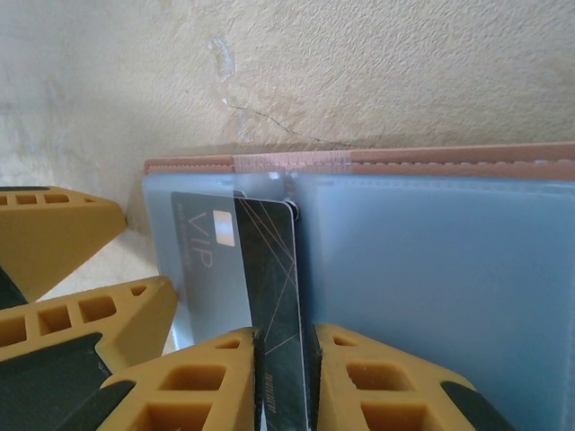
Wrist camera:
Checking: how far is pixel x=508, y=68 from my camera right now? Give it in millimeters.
Estimated at 65 mm.

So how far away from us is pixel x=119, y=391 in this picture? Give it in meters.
0.06 m or so.

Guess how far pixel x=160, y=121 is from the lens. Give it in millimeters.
I'd estimate 143 mm.

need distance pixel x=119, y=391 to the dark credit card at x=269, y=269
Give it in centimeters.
That's roughly 5 cm.

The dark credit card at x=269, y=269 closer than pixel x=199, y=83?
yes

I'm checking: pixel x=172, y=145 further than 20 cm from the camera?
no

